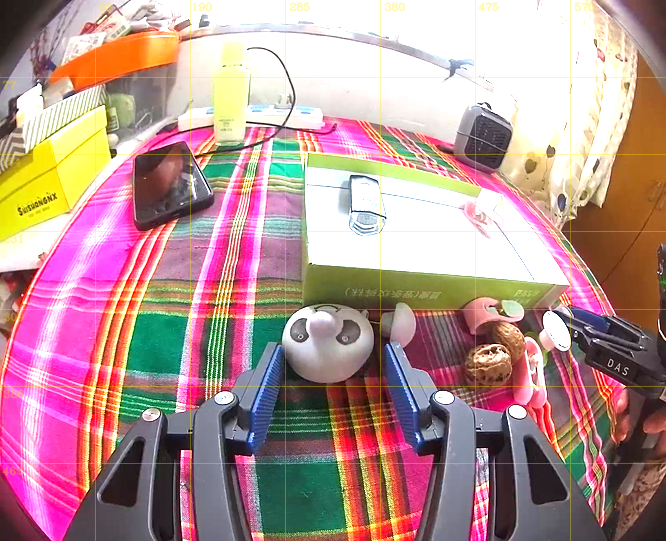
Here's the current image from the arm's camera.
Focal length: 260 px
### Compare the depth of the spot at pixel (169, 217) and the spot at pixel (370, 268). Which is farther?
the spot at pixel (169, 217)

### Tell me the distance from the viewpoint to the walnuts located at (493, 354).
119 mm

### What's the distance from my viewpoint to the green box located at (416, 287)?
141 mm

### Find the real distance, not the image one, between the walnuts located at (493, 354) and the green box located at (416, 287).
60 mm

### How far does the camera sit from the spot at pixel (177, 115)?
430 mm

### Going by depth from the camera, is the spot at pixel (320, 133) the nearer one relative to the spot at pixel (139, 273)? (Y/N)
N

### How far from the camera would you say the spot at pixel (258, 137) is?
318 mm

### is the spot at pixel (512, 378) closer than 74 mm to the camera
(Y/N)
N

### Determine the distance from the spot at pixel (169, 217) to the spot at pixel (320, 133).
284 mm

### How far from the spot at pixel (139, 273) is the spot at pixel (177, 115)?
543 mm

